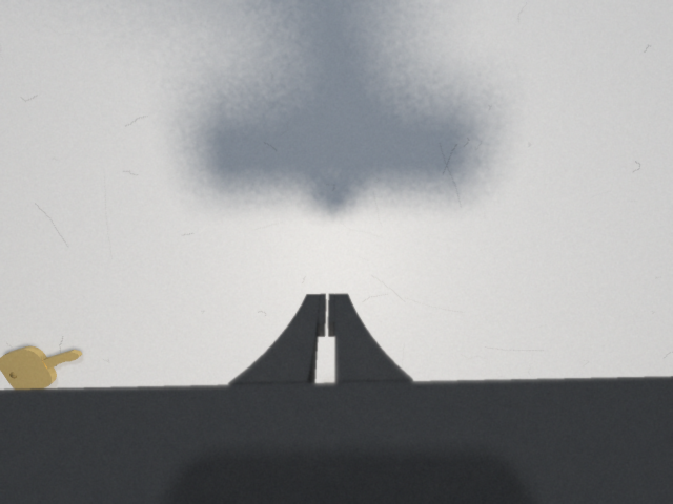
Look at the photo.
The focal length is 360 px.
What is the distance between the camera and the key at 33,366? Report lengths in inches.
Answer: 8.0 inches
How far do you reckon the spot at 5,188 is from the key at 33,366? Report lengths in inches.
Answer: 3.9 inches
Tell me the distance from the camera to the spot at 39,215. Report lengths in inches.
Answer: 7.2 inches
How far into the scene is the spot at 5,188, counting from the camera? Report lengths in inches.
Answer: 7.0 inches
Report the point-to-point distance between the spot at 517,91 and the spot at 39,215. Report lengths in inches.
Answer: 9.3 inches
